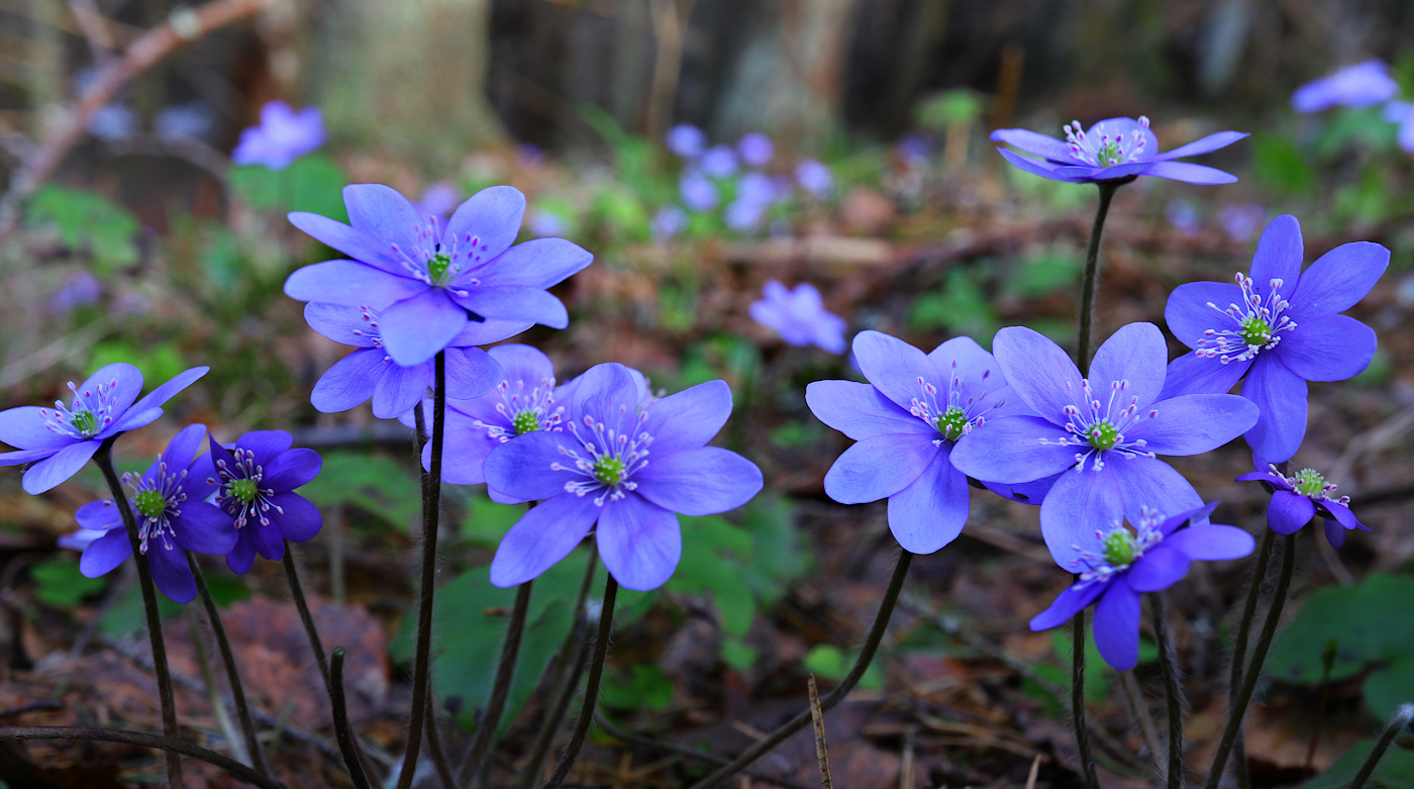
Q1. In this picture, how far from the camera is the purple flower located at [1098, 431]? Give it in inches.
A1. 4.1

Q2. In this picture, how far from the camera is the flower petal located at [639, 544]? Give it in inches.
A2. 4.0

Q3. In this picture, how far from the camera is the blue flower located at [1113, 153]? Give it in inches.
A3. 4.8

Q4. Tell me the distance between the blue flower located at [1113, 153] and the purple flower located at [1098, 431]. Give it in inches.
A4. 1.4

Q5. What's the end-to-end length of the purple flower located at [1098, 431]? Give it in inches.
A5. 1.2

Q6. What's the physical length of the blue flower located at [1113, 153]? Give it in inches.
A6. 1.1

